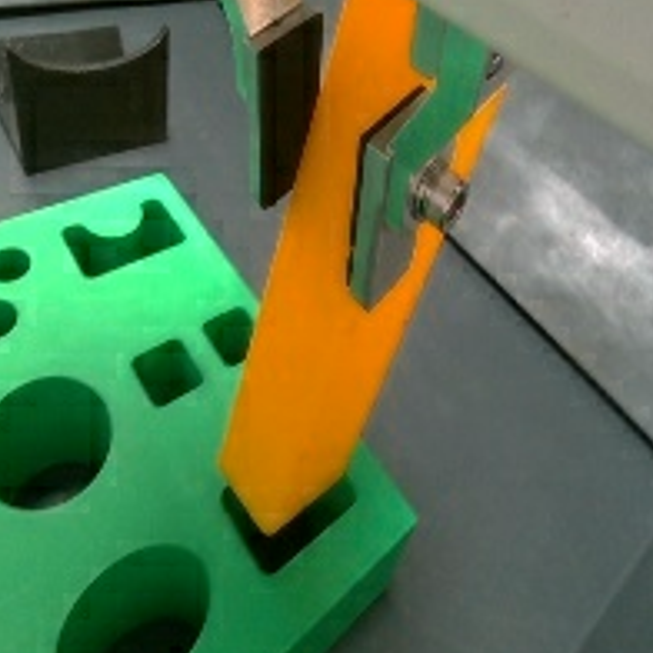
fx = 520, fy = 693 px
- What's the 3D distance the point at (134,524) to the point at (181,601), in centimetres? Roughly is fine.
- 4cm
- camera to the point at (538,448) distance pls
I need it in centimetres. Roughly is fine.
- 34cm
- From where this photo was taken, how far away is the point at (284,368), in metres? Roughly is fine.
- 0.17m
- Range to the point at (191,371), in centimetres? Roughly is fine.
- 26cm
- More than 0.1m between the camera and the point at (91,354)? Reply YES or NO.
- YES
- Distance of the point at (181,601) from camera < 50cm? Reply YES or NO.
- YES
